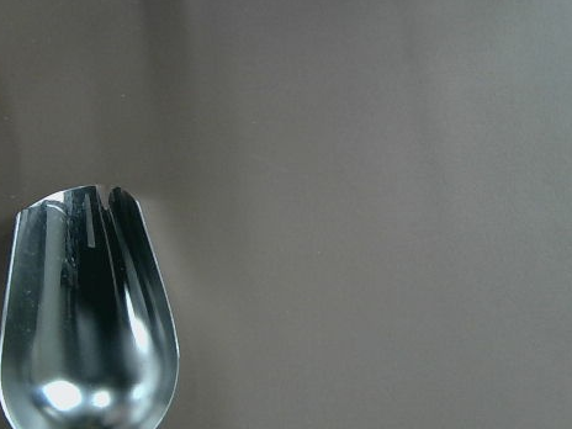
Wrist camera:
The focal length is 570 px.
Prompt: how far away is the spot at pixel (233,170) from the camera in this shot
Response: 335 mm

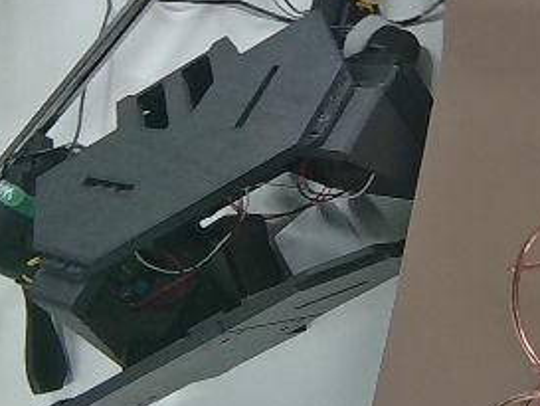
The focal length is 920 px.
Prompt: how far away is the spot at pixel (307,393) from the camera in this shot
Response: 691 mm

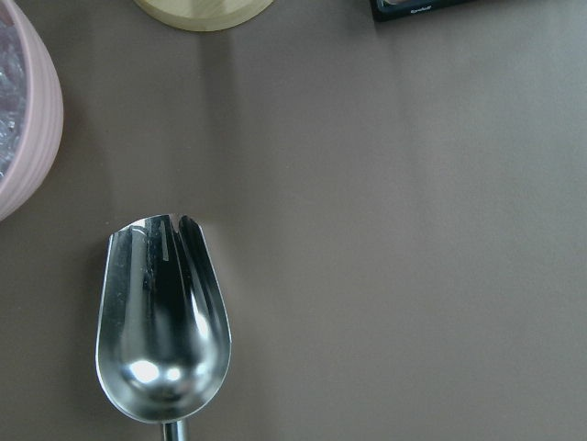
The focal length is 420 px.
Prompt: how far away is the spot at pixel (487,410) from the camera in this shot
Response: 331 mm

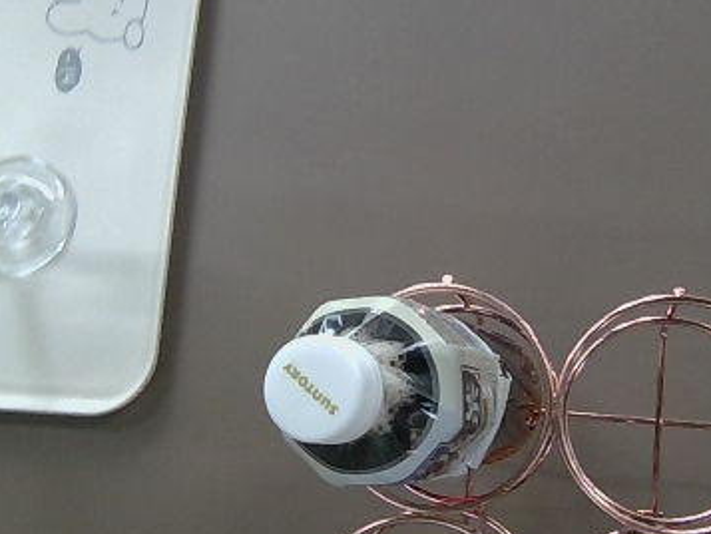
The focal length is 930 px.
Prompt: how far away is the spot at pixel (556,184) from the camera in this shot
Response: 522 mm

